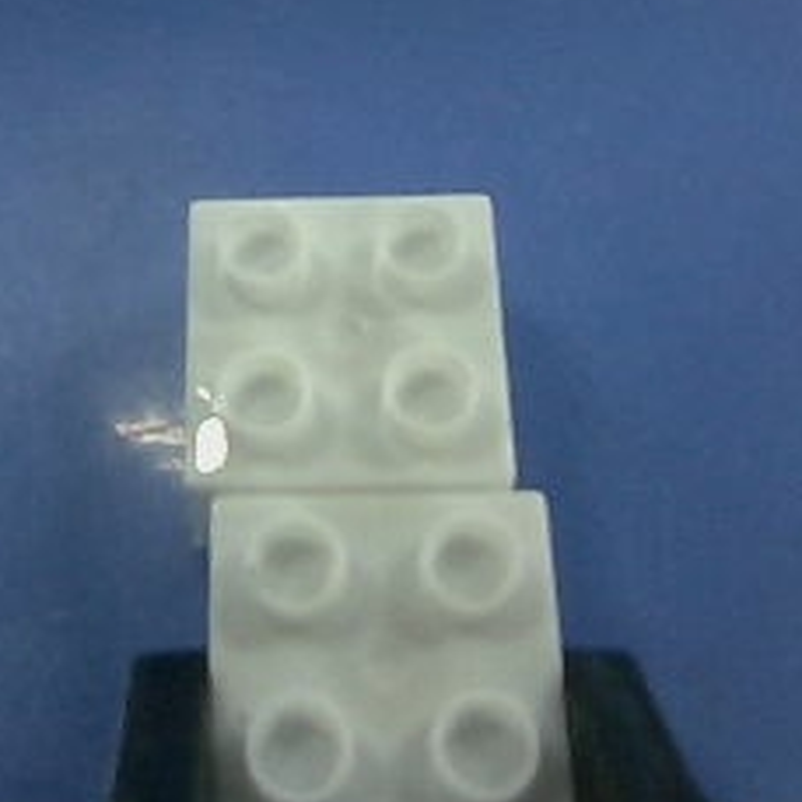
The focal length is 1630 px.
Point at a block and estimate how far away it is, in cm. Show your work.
Pixel: (383, 625)
Opposite edges: (211, 685), (557, 680)
Size in pixels = √((557 - 211)² + (685 - 680)²) = 346 px
Real size ≈ 3.1 cm
Depth = focal length · real size / size in pixels = 1630 · 3.1 / 346 = 14.6 cm
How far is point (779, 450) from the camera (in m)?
0.18
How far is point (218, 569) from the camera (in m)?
0.15
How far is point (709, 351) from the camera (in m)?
0.18
